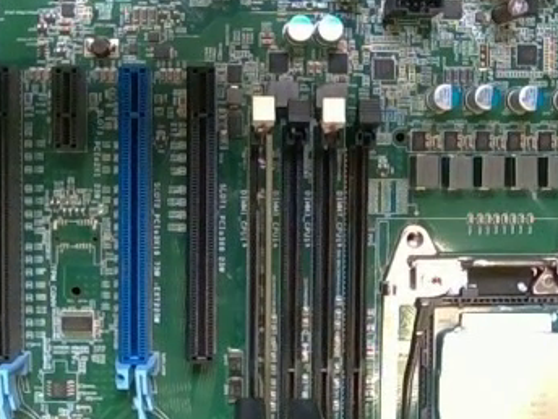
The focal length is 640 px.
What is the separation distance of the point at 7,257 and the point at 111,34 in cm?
7.7

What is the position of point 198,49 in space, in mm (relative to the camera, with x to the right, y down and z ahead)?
(-26, -51, 199)

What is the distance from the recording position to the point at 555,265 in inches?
8.33

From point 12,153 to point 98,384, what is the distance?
78 millimetres

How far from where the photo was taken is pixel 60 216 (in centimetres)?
19.8

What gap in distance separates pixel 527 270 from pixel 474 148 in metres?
0.043

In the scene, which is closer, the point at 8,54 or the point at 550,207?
the point at 8,54

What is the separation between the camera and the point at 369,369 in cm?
21.0

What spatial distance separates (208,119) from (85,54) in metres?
0.044

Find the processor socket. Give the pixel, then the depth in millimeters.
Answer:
(508, 390), 208 millimeters

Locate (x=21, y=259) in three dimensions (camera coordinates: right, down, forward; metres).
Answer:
(-0.081, 0.016, 0.197)

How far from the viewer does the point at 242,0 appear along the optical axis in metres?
0.199

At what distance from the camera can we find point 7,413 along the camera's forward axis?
0.619 feet

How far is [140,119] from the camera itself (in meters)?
0.191

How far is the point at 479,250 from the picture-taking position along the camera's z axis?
21.2 centimetres

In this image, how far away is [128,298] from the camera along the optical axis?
0.194 meters
